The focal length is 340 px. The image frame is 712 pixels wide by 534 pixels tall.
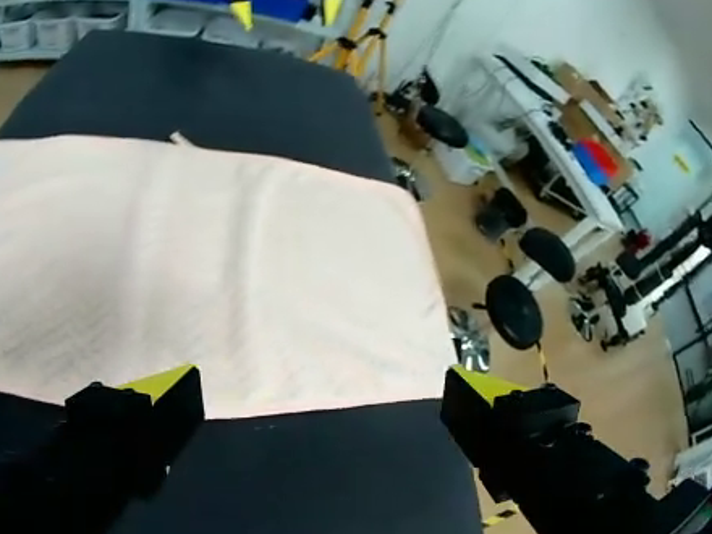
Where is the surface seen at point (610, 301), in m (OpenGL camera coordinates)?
(1.743, -0.247, -1.836)

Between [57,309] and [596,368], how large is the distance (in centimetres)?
252.0

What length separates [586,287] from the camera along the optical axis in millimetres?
2188

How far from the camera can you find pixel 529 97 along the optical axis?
1.65 metres

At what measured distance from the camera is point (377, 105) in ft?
6.84

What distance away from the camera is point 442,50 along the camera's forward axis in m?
1.90

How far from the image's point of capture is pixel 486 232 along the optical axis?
6.000ft

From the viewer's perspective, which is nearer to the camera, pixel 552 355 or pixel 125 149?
pixel 125 149

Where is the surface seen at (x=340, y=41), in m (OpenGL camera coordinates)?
(-0.054, 1.119, -1.428)

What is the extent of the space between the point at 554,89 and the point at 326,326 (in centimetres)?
208.0

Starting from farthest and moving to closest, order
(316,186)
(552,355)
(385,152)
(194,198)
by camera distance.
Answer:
(552,355)
(385,152)
(316,186)
(194,198)

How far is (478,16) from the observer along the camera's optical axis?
5.491 ft

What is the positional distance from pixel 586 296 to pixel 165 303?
262.0cm

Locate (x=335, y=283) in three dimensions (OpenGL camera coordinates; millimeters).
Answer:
(-24, -20, -400)

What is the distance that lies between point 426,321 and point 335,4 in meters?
0.40

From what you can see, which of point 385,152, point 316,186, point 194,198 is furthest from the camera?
point 385,152

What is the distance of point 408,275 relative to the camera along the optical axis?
17.93 inches

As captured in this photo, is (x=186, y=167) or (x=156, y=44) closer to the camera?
(x=186, y=167)

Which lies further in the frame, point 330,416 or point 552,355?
point 552,355

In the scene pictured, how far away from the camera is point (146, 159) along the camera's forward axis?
37.6cm

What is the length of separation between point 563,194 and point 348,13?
219.9cm

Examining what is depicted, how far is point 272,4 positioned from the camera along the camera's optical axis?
1297 mm

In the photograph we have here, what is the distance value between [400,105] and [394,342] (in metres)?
2.15
